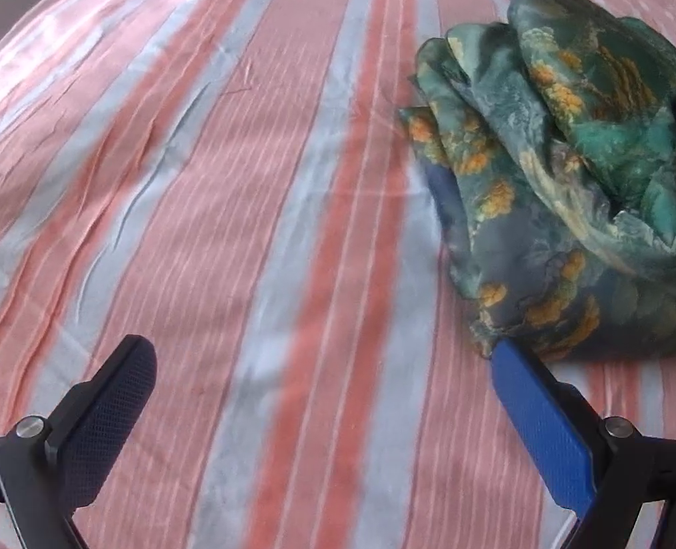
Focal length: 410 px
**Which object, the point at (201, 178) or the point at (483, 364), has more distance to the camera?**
point at (201, 178)

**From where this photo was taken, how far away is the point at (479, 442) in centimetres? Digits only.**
20

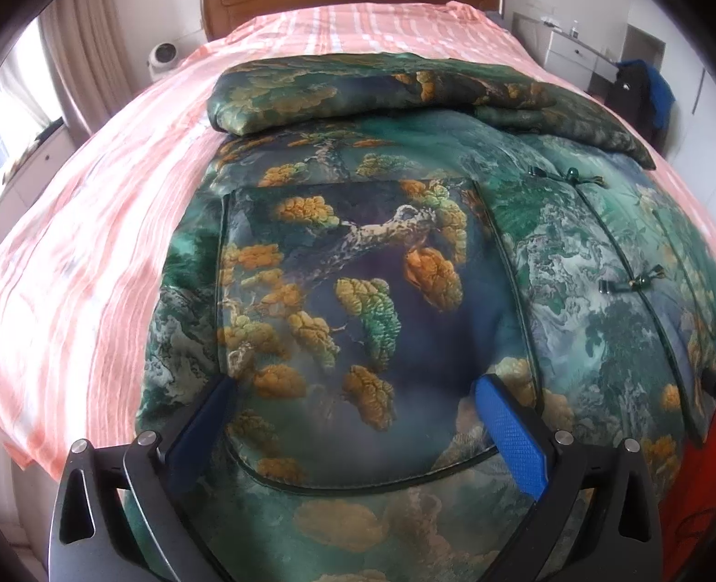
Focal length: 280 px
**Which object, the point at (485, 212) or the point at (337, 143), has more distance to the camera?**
point at (337, 143)

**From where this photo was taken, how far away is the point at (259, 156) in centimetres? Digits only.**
15

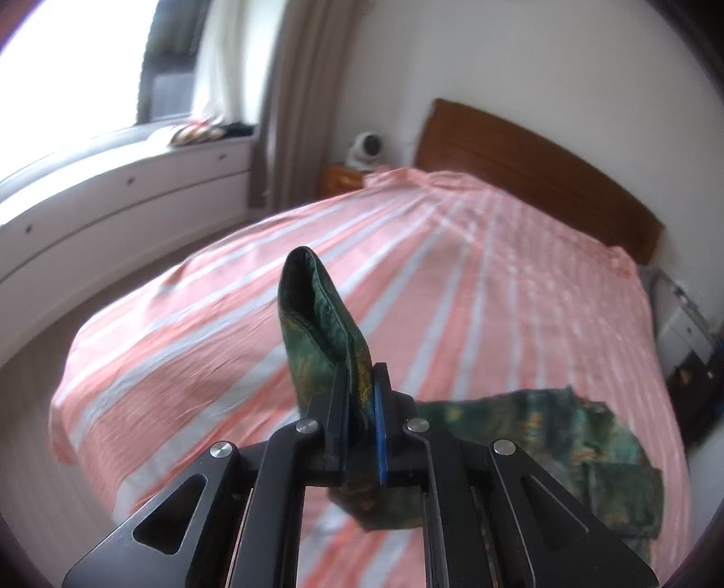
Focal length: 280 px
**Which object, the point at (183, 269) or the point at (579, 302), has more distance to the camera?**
point at (579, 302)

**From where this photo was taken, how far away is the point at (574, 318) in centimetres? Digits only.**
75

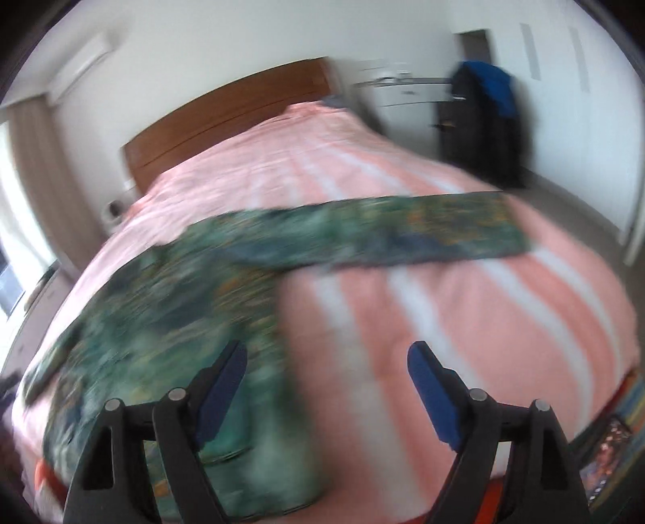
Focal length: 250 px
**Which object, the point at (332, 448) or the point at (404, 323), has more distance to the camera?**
point at (404, 323)

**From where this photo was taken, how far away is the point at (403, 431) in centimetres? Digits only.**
17

